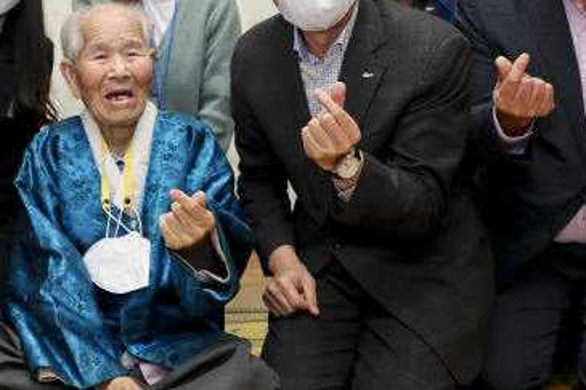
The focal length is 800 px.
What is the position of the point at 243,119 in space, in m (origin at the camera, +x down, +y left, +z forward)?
(-0.22, 0.15, 2.32)

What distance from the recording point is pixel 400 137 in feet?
6.90

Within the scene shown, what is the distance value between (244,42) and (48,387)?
42.9 inches

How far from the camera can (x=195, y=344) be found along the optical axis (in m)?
2.15

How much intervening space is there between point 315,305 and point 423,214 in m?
0.40

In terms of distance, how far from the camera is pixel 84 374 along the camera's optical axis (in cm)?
197

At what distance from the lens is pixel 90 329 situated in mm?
2021

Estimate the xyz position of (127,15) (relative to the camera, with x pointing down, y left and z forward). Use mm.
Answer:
(-506, 465, 2198)

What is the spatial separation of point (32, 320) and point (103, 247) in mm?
259

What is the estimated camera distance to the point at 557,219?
2.38 m

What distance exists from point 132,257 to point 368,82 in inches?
30.2

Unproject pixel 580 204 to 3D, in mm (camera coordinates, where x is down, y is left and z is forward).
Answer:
(22, -802, 2359)

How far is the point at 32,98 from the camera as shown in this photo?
275cm

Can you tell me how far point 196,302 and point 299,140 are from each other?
515 millimetres

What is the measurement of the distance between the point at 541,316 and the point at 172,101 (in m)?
1.55

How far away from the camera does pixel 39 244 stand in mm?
2069

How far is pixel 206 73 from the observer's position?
10.5 ft

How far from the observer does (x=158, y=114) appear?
2260 millimetres
